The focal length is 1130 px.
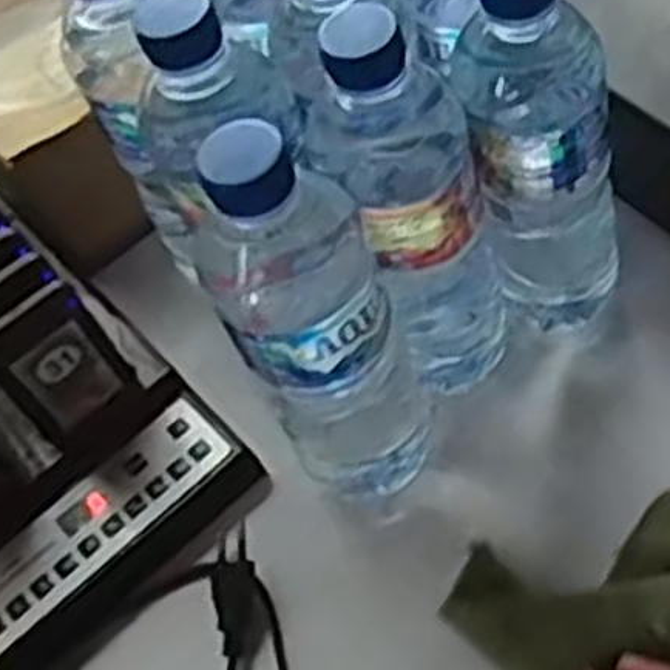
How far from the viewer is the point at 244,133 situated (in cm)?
39.6

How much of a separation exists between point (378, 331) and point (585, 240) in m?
0.15

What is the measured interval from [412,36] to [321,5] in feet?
0.20

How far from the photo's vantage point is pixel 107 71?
1.673 feet

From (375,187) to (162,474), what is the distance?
205 millimetres

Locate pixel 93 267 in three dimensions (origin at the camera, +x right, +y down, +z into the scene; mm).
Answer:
(-130, -39, 654)

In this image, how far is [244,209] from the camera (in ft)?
1.31

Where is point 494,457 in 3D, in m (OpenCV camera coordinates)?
(0.079, 0.060, 0.563)

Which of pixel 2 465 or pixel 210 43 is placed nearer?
pixel 210 43

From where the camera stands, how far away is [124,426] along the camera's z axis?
0.59 m

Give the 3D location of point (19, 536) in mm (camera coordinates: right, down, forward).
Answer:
(-142, 90, 570)

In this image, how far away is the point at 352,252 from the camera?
1.434 feet

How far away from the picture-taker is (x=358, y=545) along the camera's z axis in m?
0.55

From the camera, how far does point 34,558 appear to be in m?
0.56

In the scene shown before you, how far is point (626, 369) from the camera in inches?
22.55

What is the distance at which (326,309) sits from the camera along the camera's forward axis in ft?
1.43

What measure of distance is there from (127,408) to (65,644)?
11.0 centimetres

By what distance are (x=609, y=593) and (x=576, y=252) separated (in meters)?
0.16

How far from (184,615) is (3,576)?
0.08 metres

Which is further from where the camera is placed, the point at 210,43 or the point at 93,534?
the point at 93,534
